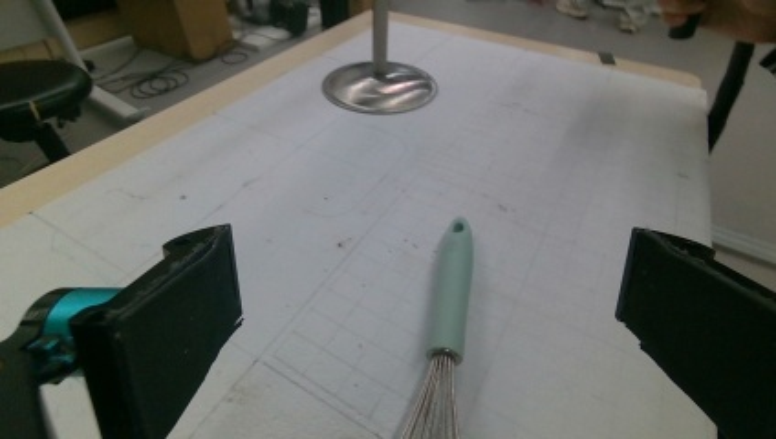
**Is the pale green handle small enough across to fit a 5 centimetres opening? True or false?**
True

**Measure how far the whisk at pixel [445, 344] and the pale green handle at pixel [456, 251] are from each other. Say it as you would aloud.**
Eight centimetres

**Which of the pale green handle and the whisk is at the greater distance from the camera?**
The pale green handle

